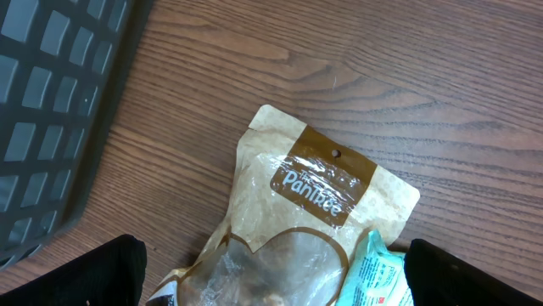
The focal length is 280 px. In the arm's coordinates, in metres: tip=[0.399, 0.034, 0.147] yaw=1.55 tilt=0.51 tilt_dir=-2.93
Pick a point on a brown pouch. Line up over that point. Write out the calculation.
Brown pouch: at (316, 195)
Where the gripper would land: (291, 202)
Error right in the image ≈ 0.020 m
Error up in the image ≈ 0.005 m
Image right, in the arm's axes = (cos(yaw), sin(yaw)) = (cos(1.55), sin(1.55)) = (0.021, 1.000)
Image up, in the arm's axes = (-sin(yaw), cos(yaw)) = (-1.000, 0.021)
Move = error right * image right + error up * image up = 0.020 * (0.021, 1.000) + 0.005 * (-1.000, 0.021) = (-0.005, 0.020) m
Target = tip + move = (0.399, 0.034) + (-0.005, 0.020) = (0.394, 0.054) m
Distance to move = sqrt((-0.005)^2 + 0.020^2) = 0.021 m
Already lined up (within 0.02 m)? 0.021 >= 0.02, so no
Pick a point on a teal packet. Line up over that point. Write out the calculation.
Teal packet: at (376, 286)
Where the gripper would land: (291, 202)
Error right in the image ≈ 0.064 m
Error up in the image ≈ -0.060 m
Image right, in the arm's axes = (cos(yaw), sin(yaw)) = (cos(1.55), sin(1.55)) = (0.021, 1.000)
Image up, in the arm's axes = (-sin(yaw), cos(yaw)) = (-1.000, 0.021)
Move = error right * image right + error up * image up = 0.064 * (0.021, 1.000) + (-0.060) * (-1.000, 0.021) = (0.061, 0.063) m
Target = tip + move = (0.399, 0.034) + (0.061, 0.063) = (0.460, 0.097) m
Distance to move = sqrt(0.061^2 + 0.063^2) = 0.088 m
Already lined up (within 0.02 m)? 0.088 >= 0.02, so no
